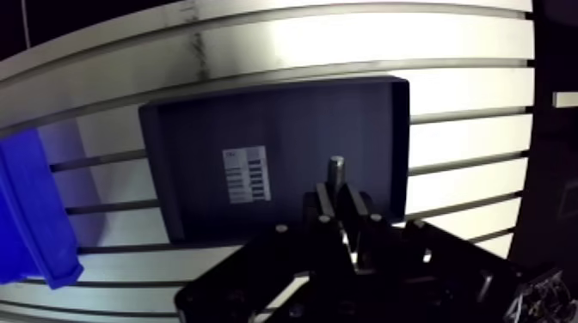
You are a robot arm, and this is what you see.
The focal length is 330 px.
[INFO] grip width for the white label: 4 cm.
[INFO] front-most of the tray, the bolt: The bolt.
